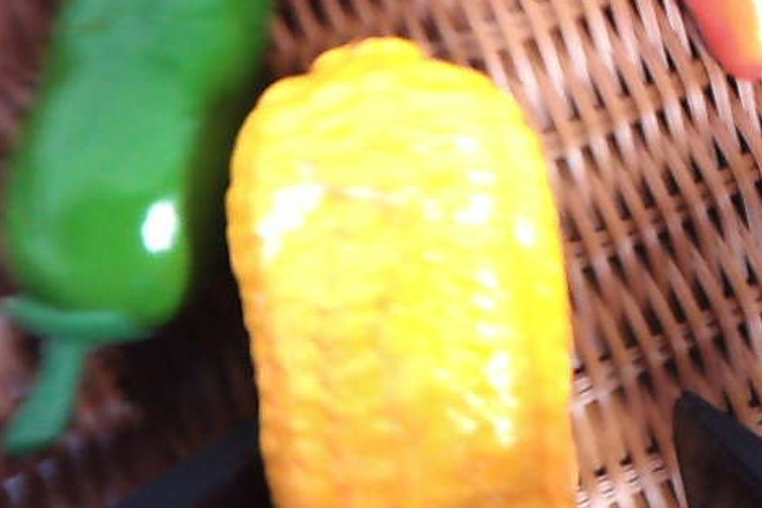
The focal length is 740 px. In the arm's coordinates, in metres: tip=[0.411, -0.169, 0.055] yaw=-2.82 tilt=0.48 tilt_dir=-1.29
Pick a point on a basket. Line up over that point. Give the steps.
Basket: at (736, 207)
Where the gripper would land: (493, 416)
Offset right in the picture ≈ 0.048 m
Offset up in the picture ≈ 0.038 m
Picture right, in the arm's axes = (cos(yaw), sin(yaw)) = (cos(-2.82), sin(-2.82)) = (-0.949, -0.316)
Picture up, in the arm's axes = (-sin(yaw), cos(yaw)) = (0.316, -0.949)
Move = offset right · picture right + offset up · picture up = 0.048 · (-0.949, -0.316) + 0.038 · (0.316, -0.949) = (-0.034, -0.051) m
Target = tip + move = (0.411, -0.169) + (-0.034, -0.051) = (0.377, -0.220) m
Distance to move = √((-0.034)² + (-0.051)²) = 0.061 m
Already lined up (within 0.02 m)? 0.061 ≥ 0.02, so no
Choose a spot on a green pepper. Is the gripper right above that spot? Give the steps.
Green pepper: at (135, 124)
Where the gripper would land: (493, 416)
Offset right in the picture ≈ -0.053 m
Offset up in the picture ≈ 0.045 m
Picture right, in the arm's axes = (cos(yaw), sin(yaw)) = (cos(-2.82), sin(-2.82)) = (-0.949, -0.316)
Picture up, in the arm's axes = (-sin(yaw), cos(yaw)) = (0.316, -0.949)
Move = offset right · picture right + offset up · picture up = -0.053 · (-0.949, -0.316) + 0.045 · (0.316, -0.949) = (0.065, -0.026) m
Target = tip + move = (0.411, -0.169) + (0.065, -0.026) = (0.476, -0.195) m
Distance to move = √(0.065² + (-0.026)²) = 0.070 m
Lined up (within 0.02 m)? 0.070 ≥ 0.02, so no
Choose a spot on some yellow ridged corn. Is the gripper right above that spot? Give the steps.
Yellow ridged corn: at (402, 368)
Where the gripper would land: (493, 416)
Offset right in the picture ≈ -0.012 m
Offset up in the picture ≈ 0.009 m
Picture right, in the arm's axes = (cos(yaw), sin(yaw)) = (cos(-2.82), sin(-2.82)) = (-0.949, -0.316)
Picture up, in the arm's axes = (-sin(yaw), cos(yaw)) = (0.316, -0.949)
Move = offset right · picture right + offset up · picture up = -0.012 · (-0.949, -0.316) + 0.009 · (0.316, -0.949) = (0.014, -0.005) m
Target = tip + move = (0.411, -0.169) + (0.014, -0.005) = (0.425, -0.174) m
Distance to move = √(0.014² + (-0.005)²) = 0.015 m
Lined up (within 0.02 m)? 0.015 < 0.02, so yes
